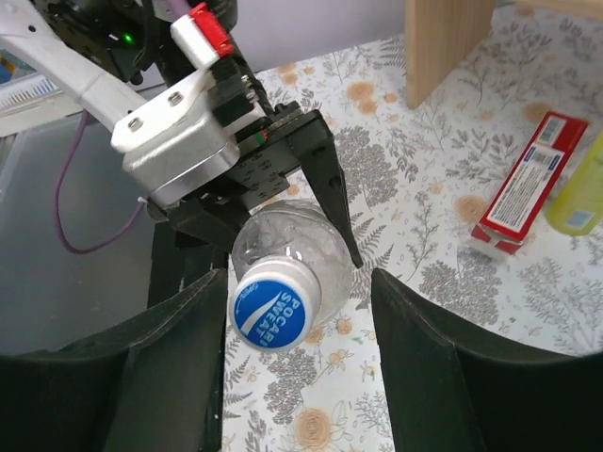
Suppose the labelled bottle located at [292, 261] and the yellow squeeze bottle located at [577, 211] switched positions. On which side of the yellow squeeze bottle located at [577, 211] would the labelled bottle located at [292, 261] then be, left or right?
right
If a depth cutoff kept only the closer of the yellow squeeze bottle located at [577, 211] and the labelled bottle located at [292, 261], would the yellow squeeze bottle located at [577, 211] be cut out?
yes
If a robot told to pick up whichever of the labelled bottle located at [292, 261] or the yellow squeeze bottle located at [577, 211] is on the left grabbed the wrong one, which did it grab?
the yellow squeeze bottle
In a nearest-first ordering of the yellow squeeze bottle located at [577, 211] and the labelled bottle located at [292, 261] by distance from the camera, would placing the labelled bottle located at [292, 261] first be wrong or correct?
correct
